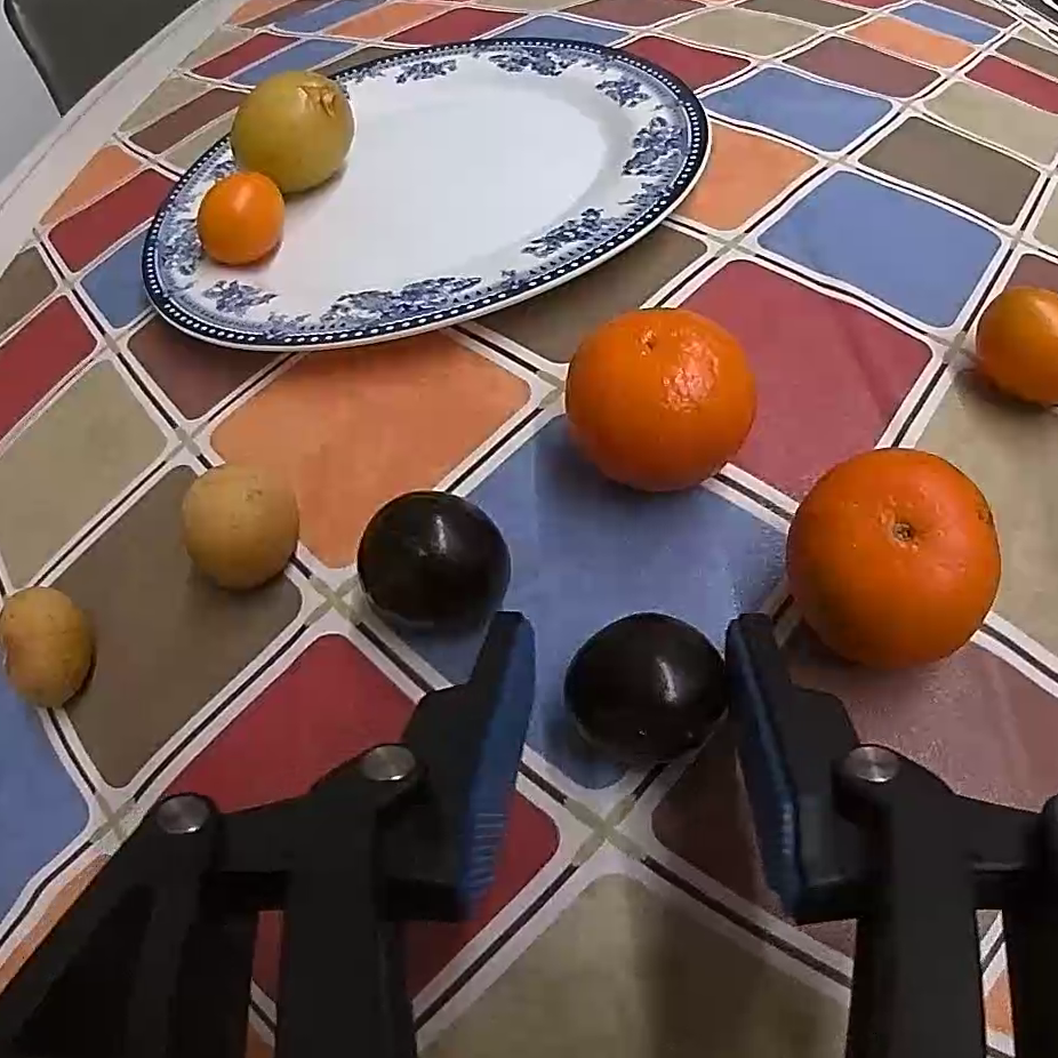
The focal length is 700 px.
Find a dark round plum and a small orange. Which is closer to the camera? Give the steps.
Dark round plum: at (646, 687), depth ≈ 10.7 cm
Small orange: at (658, 383), depth ≈ 13.3 cm
Depths: 10.7 < 13.3
Answer: dark round plum
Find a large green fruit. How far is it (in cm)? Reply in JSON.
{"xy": [290, 129], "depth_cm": 20.8}
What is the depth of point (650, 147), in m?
0.227
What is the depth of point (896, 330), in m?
0.185
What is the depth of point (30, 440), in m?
0.172
